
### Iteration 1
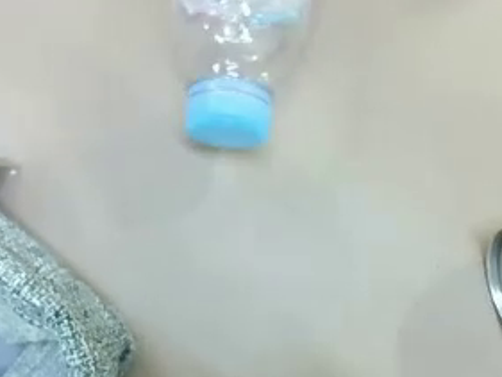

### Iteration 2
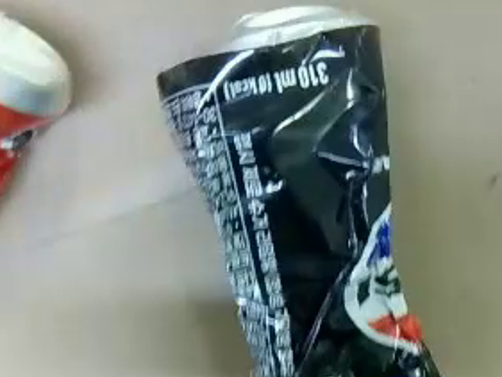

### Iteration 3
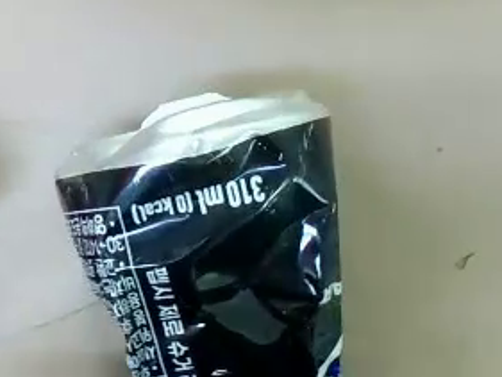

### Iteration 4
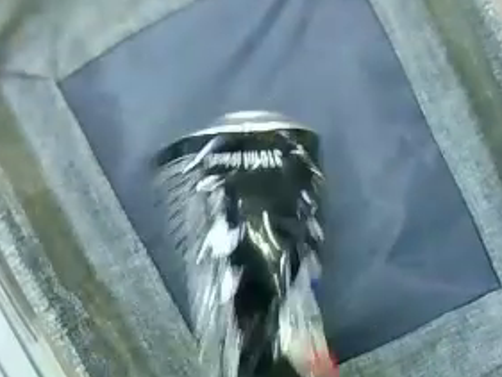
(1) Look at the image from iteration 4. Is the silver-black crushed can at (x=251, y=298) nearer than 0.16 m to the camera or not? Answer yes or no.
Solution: No
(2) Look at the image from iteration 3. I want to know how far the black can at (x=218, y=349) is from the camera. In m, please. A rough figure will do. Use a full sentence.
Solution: The range from the camera to the black can at (x=218, y=349) is 0.11 m.
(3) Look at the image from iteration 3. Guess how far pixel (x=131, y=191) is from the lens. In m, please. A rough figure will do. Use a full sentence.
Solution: Seen from the camera, pixel (x=131, y=191) lies at a depth of 0.10 m.
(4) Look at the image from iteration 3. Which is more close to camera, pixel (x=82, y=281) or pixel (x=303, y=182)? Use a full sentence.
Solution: Of pixel (x=82, y=281) and pixel (x=303, y=182), the one in front from the camera's view is pixel (x=303, y=182).
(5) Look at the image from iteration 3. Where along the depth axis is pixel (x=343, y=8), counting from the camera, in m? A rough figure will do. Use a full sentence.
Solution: The depth of pixel (x=343, y=8) is 0.15 m.
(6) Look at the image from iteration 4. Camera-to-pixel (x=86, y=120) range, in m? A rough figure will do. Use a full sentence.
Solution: Pixel (x=86, y=120) lies at roughly 0.33 m from the camera.
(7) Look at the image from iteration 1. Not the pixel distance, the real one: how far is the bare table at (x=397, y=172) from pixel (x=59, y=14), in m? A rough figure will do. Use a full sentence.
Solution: The distance from the bare table at (x=397, y=172) to pixel (x=59, y=14) is 0.16 m.
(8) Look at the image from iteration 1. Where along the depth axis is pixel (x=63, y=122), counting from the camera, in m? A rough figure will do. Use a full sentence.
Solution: The camera sees pixel (x=63, y=122) at a depth of 0.26 m.
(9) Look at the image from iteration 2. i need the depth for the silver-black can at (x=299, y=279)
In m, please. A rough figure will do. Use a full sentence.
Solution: The distance between the lens and the silver-black can at (x=299, y=279) is 0.14 m.
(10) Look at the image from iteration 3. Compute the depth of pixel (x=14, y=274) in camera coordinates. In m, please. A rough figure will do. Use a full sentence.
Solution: Looking through the camera, pixel (x=14, y=274) is about 0.16 m away.
